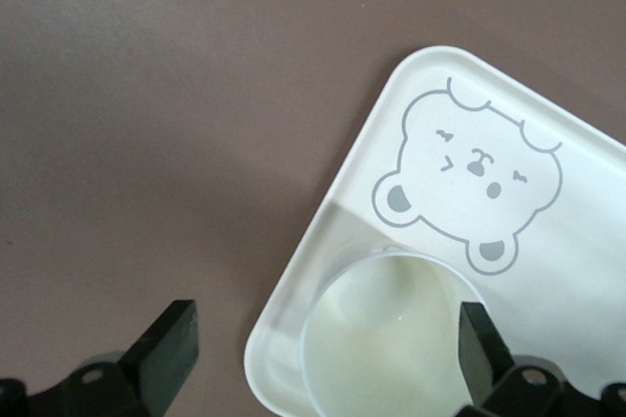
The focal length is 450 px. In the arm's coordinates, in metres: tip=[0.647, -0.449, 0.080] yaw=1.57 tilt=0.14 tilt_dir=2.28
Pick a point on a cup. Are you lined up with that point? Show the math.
Cup: pixel (383, 341)
Spot straight below the gripper: (321, 272)
Gap right in the image ≈ 0.032 m
Gap up in the image ≈ -0.036 m
Image right, in the arm's axes = (cos(yaw), sin(yaw)) = (cos(1.57), sin(1.57)) = (0.001, 1.000)
Image up, in the arm's axes = (-sin(yaw), cos(yaw)) = (-1.000, 0.001)
Move = gap right · image right + gap up · image up = 0.032 · (0.001, 1.000) + (-0.036) · (-1.000, 0.001) = (0.036, 0.032) m
Target = tip + move = (0.647, -0.449) + (0.036, 0.032) = (0.683, -0.417) m
Distance to move = √(0.036² + 0.032²) = 0.048 m
Lined up (within 0.02 m)? 0.048 ≥ 0.02, so no
